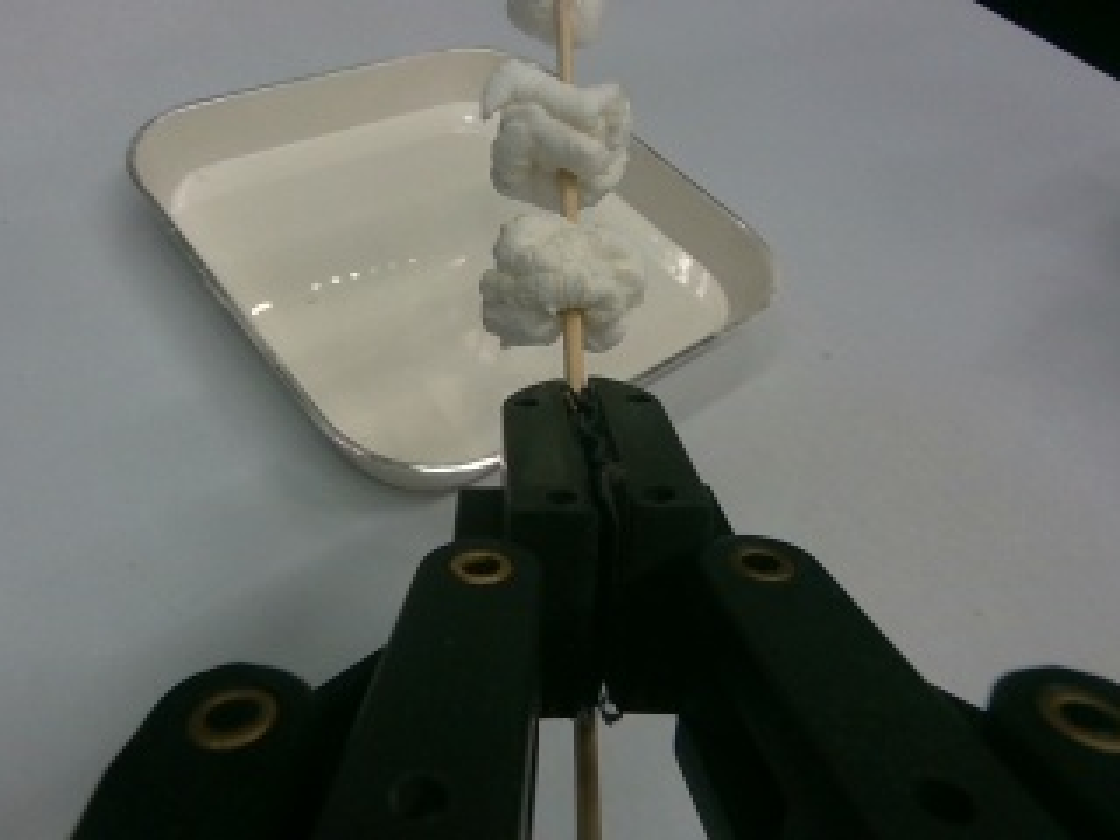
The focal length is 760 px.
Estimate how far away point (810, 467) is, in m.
0.207
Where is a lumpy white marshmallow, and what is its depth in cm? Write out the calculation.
Location: (568, 264)
Edges: (558, 335), (566, 223)
Size in the image = √((566 − 558)² + (335 − 223)²) = 112 px
Actual size ≈ 1.4 cm
Distance from the camera = focal length × actual size / size in the image = 760 × 1.4 / 112 = 9.5 cm
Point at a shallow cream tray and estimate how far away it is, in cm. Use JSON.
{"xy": [309, 176], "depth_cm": 24.2}
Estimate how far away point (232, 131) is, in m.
0.235
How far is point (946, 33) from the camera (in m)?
0.417
